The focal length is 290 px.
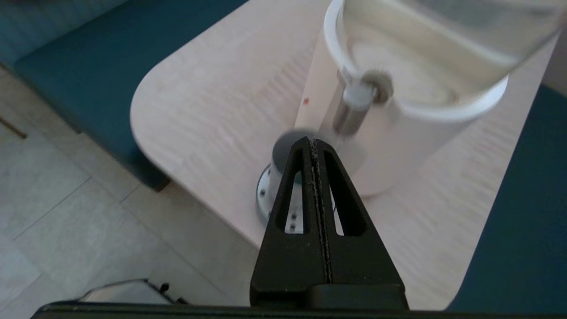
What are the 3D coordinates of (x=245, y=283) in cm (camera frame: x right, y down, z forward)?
(-14.8, 44.6, 103.1)

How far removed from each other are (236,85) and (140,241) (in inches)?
32.88

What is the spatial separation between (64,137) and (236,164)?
118.3cm

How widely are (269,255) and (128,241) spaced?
1.18m

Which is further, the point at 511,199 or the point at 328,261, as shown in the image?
the point at 511,199

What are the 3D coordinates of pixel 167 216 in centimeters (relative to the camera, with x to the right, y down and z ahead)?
(-46.6, 21.9, 111.1)

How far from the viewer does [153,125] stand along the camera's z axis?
1.573ft

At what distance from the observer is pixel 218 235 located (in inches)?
43.02

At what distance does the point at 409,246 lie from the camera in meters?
0.42

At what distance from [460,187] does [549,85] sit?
0.87 meters

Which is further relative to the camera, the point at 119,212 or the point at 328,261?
the point at 119,212

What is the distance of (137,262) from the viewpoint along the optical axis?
3.397ft

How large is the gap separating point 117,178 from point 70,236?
0.26m

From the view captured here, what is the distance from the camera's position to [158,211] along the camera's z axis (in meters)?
1.12

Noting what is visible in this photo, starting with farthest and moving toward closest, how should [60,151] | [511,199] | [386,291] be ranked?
1. [60,151]
2. [511,199]
3. [386,291]

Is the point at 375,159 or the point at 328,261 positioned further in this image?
the point at 375,159

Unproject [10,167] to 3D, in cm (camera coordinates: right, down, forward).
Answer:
(-113.3, 2.7, 115.3)

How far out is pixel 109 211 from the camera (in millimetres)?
1107

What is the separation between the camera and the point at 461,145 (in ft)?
1.68

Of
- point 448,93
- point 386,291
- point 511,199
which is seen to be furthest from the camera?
point 511,199

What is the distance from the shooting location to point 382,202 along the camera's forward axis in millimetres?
453

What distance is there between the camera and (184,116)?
0.49m

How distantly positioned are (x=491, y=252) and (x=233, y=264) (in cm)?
80.9
